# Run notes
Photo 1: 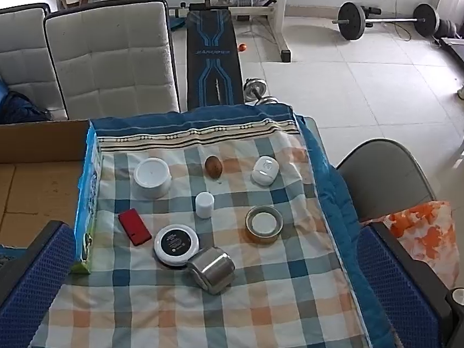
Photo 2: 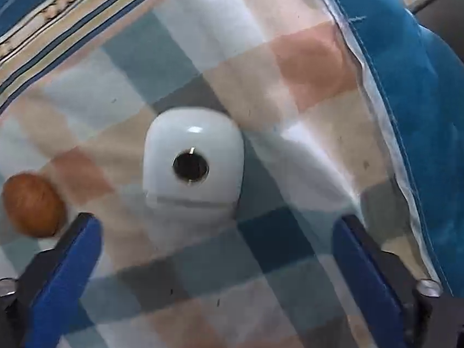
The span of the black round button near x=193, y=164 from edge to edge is 15 millimeters.
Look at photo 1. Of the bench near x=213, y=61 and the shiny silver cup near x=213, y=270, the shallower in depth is the shiny silver cup.
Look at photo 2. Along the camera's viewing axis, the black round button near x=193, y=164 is 144 millimeters out.
